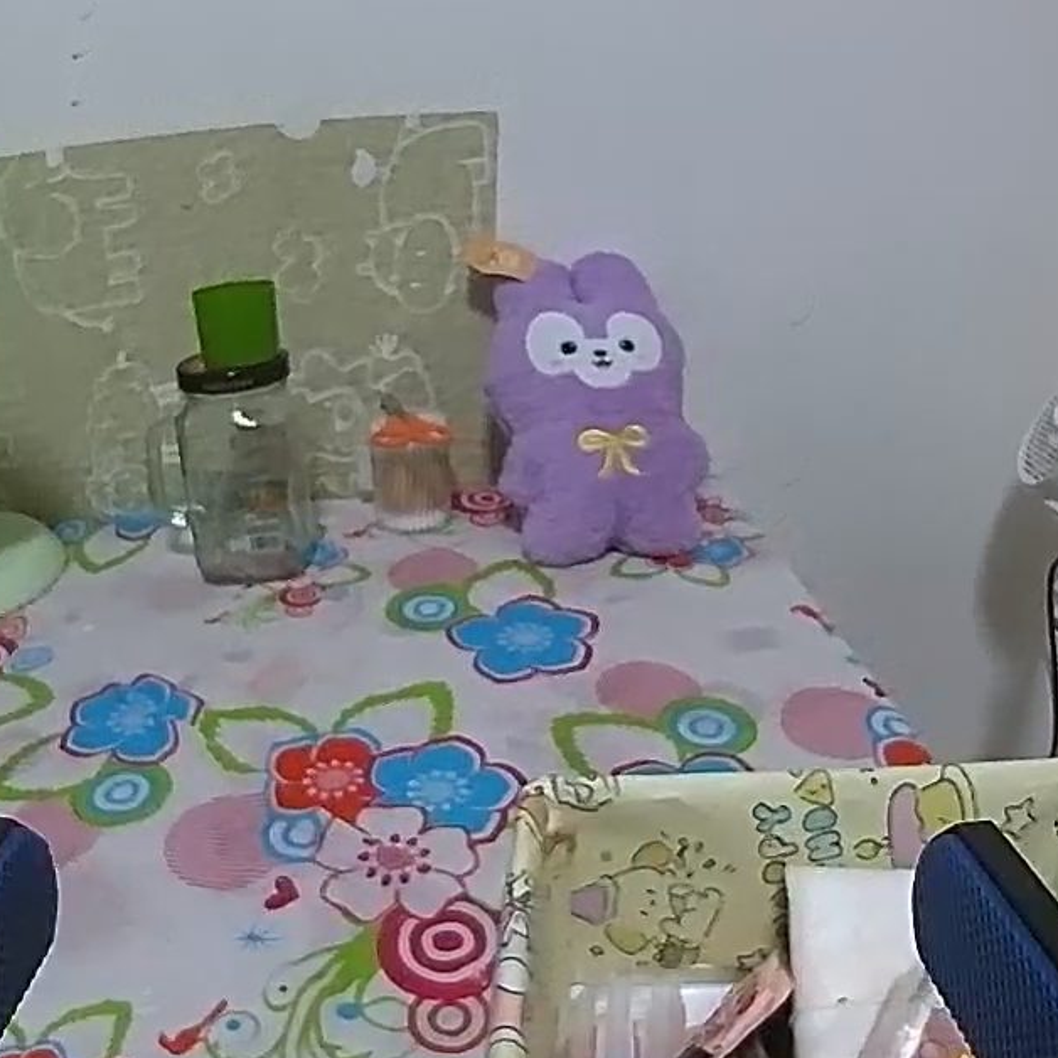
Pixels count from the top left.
Can you tell how far the purple plush rabbit located at column 597, row 411 is from the camera? A rough figure will do. About 66 centimetres.
please estimate depth for the tabletop located at column 189, row 998
A rough figure will do. About 34 centimetres.
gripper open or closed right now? It's open, with the two blue fingertips far apart at the left and right edges.
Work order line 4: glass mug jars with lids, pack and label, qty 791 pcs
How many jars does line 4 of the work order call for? 791 pcs
How broad is the purple plush rabbit located at column 597, row 411? A rough figure will do. About 13 centimetres.
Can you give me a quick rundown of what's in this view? A purple plush toy with a yellow bow stands against a pale wall, next to a small orange-topped container of thin sticks and a clear glass jar with a green object on its dark lid. A greenish panel with white cartoon outlines stands behind the jar. In front, at the lower right, is a yellowish cartoon-print bin with assorted items in it.
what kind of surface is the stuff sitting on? It's a table with a white covering printed with colourful flowers and circles.
